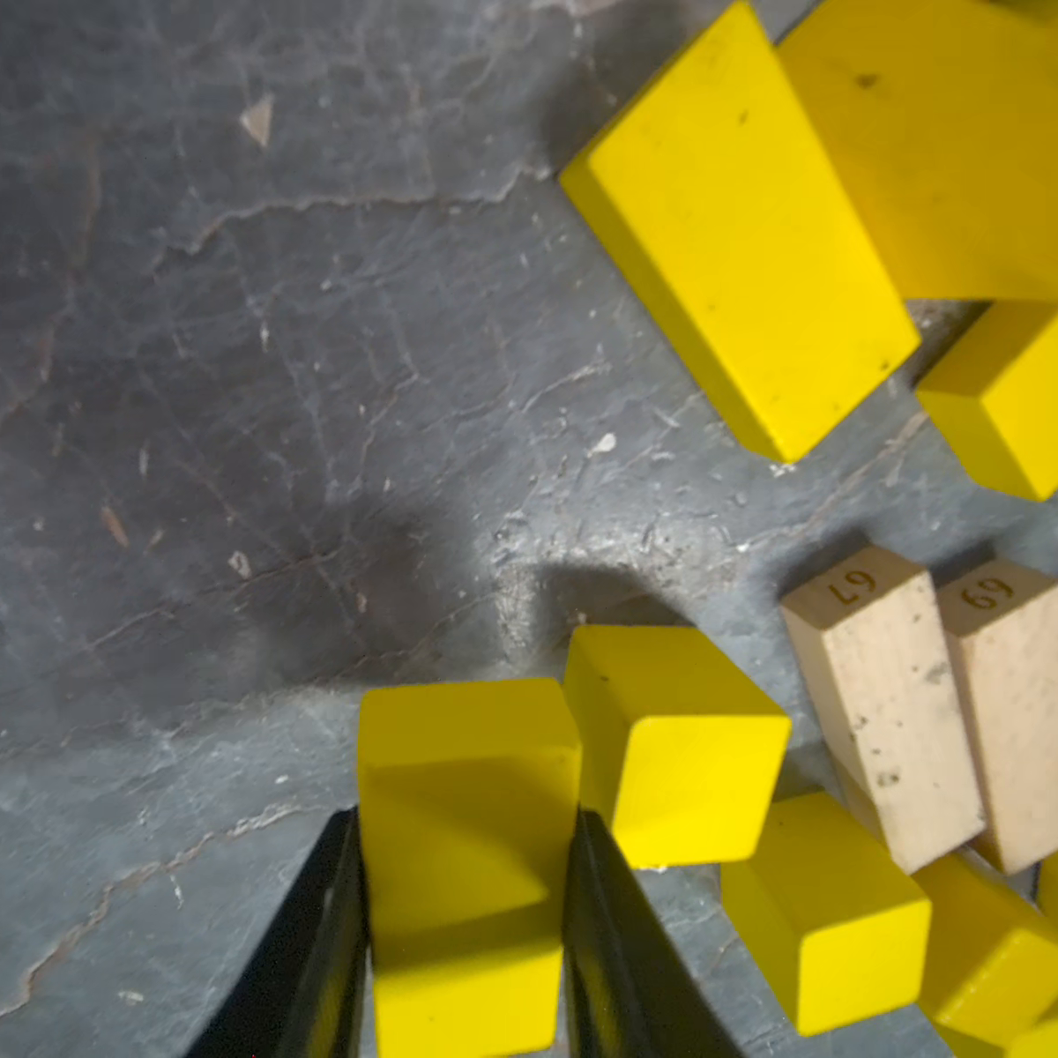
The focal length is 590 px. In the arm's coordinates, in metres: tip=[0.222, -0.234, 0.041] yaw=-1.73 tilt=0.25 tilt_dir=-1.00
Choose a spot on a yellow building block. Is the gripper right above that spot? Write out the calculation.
Yellow building block: pixel (467, 733)
Going straight down, the gripper lands at: (461, 848)
Gap right in the image ≈ 0.000 m
Gap up in the image ≈ 0.025 m
Image right, in the arm's axes = (cos(yaw), sin(yaw)) = (cos(-1.73), sin(-1.73)) = (-0.159, -0.987)
Image up, in the arm's axes = (-sin(yaw), cos(yaw)) = (0.987, -0.159)
Move = gap right * image right + gap up * image up = 0.000 * (-0.159, -0.987) + 0.025 * (0.987, -0.159) = (0.025, -0.004) m
New position = tip + move = (0.222, -0.234) + (0.025, -0.004) = (0.247, -0.238) m
Length of the move = sqrt(0.025^2 + (-0.004)^2) = 0.025 m
Lined up (within 0.02 m)? 0.025 >= 0.02, so no
